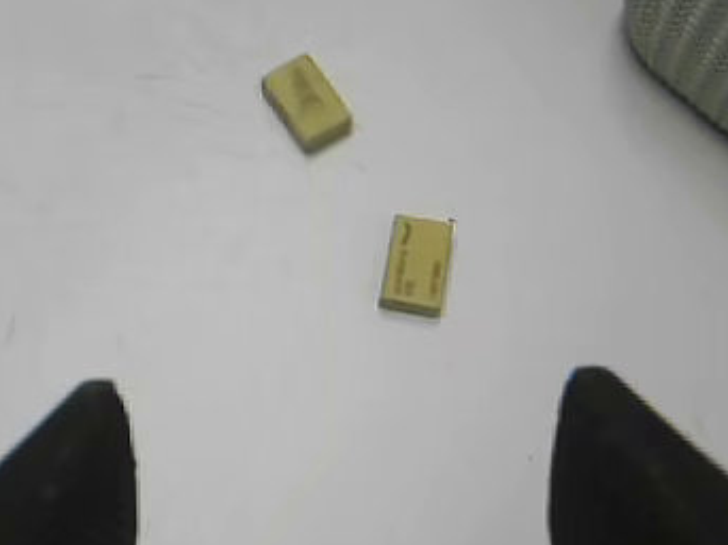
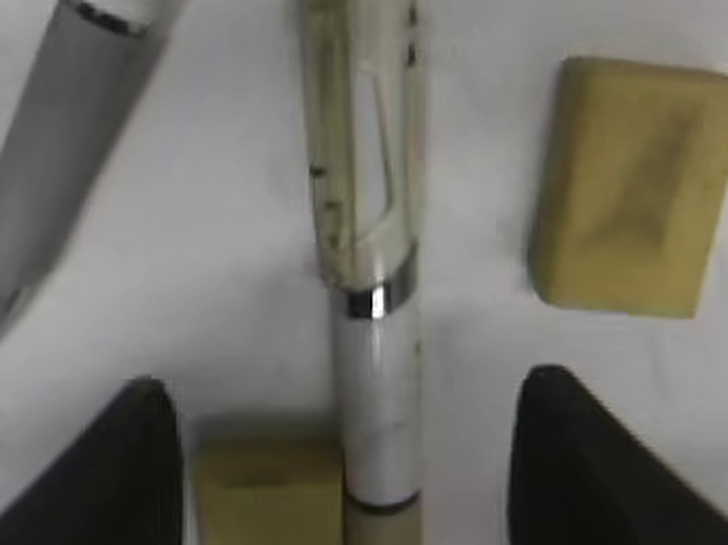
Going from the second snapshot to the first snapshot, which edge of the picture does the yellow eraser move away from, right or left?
Right.

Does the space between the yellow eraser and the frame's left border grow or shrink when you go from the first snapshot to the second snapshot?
Grow.

